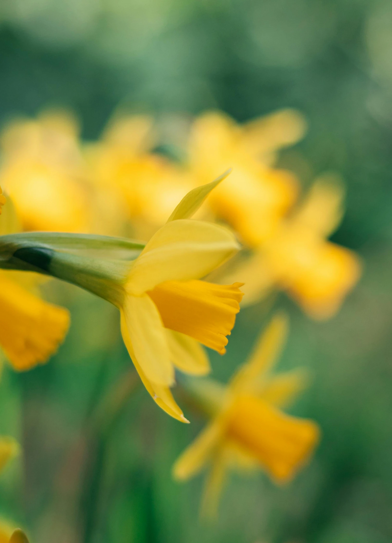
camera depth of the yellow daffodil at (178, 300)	19.0 centimeters
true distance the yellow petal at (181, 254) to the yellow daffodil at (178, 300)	2.1 centimeters
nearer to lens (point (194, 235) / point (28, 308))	point (194, 235)
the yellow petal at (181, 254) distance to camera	17.3 centimeters
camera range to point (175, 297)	19.0 centimeters
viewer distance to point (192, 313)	19.2 centimeters
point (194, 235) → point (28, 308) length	5.6 centimeters
